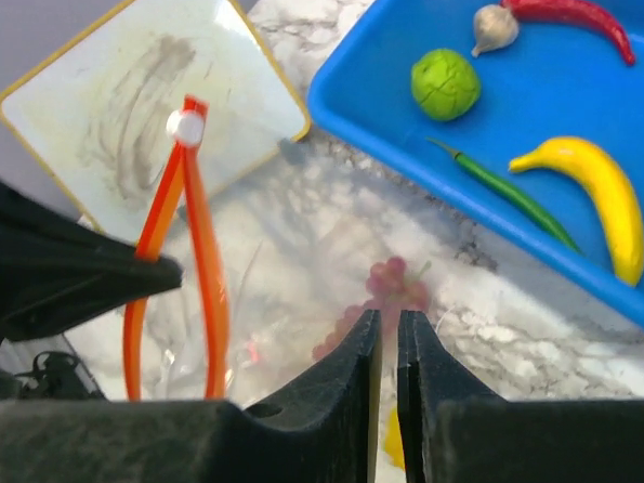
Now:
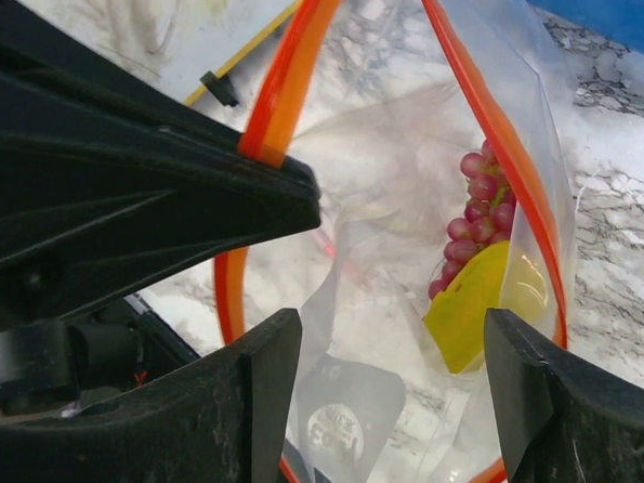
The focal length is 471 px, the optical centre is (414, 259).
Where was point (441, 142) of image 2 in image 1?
[345, 274]
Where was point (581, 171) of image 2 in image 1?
[441, 306]
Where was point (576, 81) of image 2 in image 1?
[444, 240]
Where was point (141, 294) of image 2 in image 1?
[94, 375]
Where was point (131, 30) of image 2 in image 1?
[132, 171]
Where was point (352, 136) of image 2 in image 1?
[283, 263]
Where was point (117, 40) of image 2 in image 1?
[120, 177]
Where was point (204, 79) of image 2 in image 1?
[179, 210]
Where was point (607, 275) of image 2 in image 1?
hidden
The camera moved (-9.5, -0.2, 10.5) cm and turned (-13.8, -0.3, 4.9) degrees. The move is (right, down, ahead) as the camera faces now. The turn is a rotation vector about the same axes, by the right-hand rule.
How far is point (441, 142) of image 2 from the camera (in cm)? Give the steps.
In image 1: (345, 274)
Lens distortion: small
Corrected for the turn = (345, 274) rotated by (13.8, 0.3, -4.9) degrees = (343, 165)
Parallax in x = 343 - 441 = -98 px
Pixels from centre = 343 - 414 = -71 px
Depth = (focal length × move right - pixels from centre × move ahead) / parallax = (471 × (-9.5) - (-71) × 10.5) / (-98) = (-4474.5 - (-745.5)) / (-98) = -3729 / (-98) = 38.1 cm
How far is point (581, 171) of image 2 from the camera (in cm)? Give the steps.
In image 1: (441, 306)
Lens distortion: small
Corrected for the turn = (441, 306) rotated by (13.8, 0.3, -4.9) degrees = (443, 189)
Parallax in x = 443 - 581 = -138 px
Pixels from centre = 443 - 414 = 29 px
Depth = (focal length × move right - pixels from centre × move ahead) / parallax = (471 × (-9.5) - 29 × 10.5) / (-138) = (-4474.5 - 304.5) / (-138) = -4779 / (-138) = 34.6 cm
